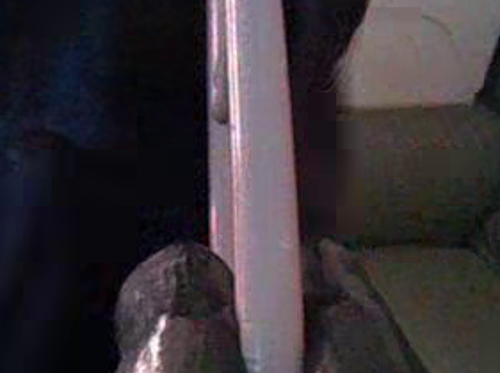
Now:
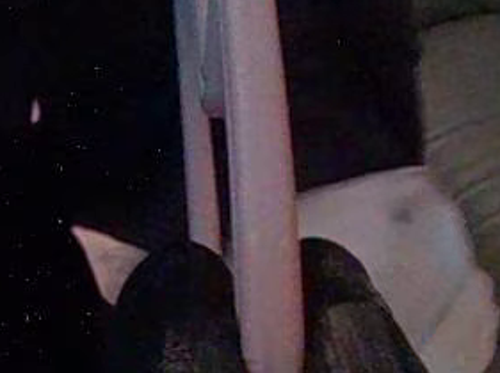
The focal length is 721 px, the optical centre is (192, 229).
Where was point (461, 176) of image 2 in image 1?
out of view
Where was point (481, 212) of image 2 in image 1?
out of view
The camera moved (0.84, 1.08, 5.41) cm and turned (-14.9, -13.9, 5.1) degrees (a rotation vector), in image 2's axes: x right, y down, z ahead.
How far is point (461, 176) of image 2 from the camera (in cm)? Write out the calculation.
In image 1: out of view, so can't triangulate
Estimated depth ≈ 57.8 cm
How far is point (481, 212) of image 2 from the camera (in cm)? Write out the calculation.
In image 1: out of view, so can't triangulate
Estimated depth ≈ 55.3 cm
